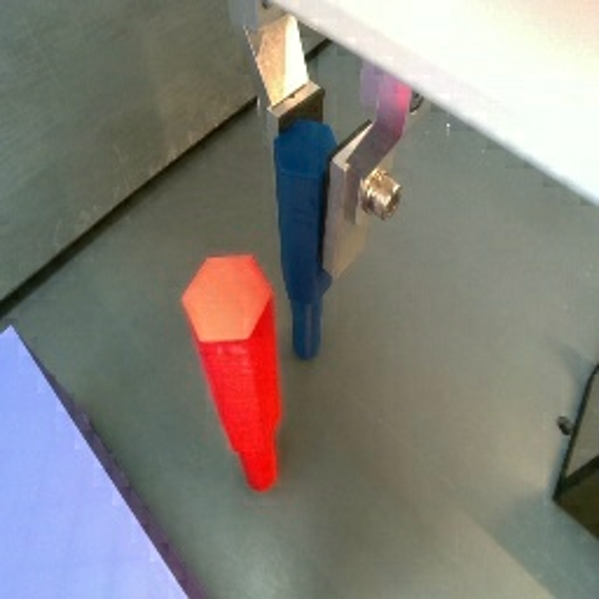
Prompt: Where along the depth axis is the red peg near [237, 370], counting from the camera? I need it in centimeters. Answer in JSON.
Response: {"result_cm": 9.4}

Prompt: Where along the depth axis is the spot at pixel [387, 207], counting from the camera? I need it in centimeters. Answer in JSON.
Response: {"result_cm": 12.5}

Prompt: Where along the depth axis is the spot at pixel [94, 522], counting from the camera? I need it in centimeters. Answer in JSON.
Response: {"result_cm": 11.1}

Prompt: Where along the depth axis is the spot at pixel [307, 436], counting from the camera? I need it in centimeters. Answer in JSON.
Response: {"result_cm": 17.8}

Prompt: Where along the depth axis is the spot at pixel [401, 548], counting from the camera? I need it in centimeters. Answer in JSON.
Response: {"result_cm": 15.5}

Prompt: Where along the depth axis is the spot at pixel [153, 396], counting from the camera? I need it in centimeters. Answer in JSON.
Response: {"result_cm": 19.0}

